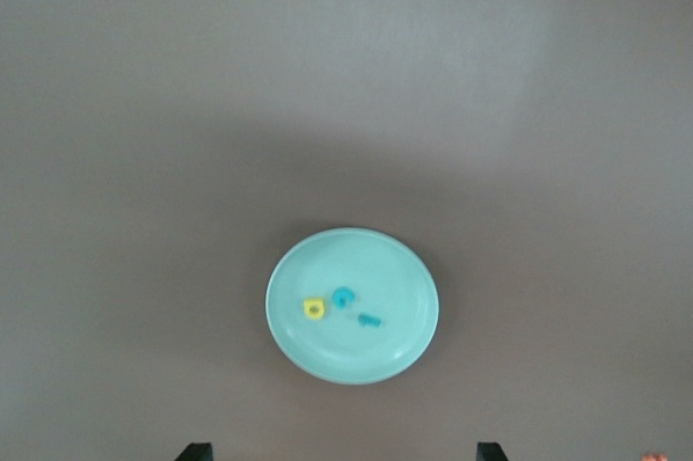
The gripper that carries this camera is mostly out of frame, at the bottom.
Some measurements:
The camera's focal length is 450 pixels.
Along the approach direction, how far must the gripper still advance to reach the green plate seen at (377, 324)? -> 383 millimetres or so.
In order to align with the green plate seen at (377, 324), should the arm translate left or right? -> I'd say right.
